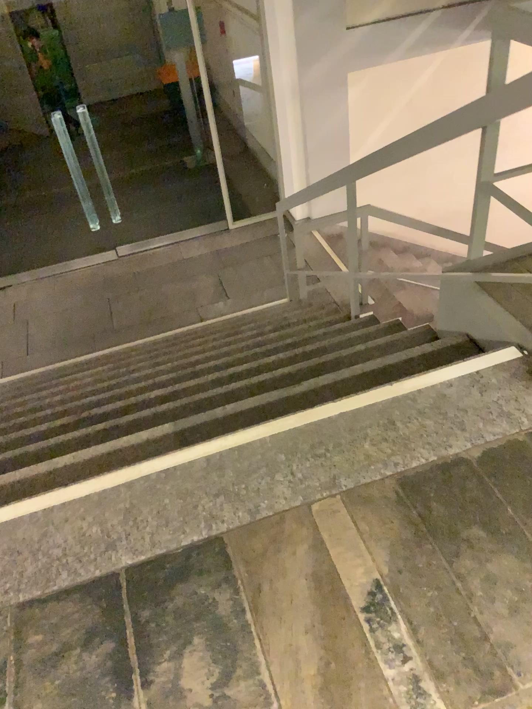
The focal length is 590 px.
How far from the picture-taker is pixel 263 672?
128 centimetres

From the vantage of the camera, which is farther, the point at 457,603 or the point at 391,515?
the point at 391,515

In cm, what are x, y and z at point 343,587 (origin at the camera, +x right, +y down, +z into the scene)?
(19, 57, 139)

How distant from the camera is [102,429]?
2283 mm

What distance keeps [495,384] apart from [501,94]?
0.85 meters

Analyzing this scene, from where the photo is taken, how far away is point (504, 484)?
5.07 ft

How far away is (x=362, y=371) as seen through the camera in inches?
86.3

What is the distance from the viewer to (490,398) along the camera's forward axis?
5.87ft

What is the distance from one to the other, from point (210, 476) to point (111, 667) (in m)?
0.55

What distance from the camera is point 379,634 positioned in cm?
130

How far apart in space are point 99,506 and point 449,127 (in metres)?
1.60

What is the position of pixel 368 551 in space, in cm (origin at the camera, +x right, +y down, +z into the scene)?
(26, 50, 146)

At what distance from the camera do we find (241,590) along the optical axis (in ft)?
4.67

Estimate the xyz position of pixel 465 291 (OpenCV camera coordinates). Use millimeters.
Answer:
(762, -213, 2234)

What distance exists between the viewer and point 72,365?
4062mm

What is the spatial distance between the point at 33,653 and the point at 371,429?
105cm

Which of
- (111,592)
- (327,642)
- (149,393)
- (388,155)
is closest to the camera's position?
(327,642)

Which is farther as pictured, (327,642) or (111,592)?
(111,592)

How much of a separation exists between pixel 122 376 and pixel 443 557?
2225 millimetres

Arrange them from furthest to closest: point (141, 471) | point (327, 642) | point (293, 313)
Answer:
1. point (293, 313)
2. point (141, 471)
3. point (327, 642)

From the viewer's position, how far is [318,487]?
1620 mm

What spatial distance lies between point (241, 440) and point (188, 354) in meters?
1.69
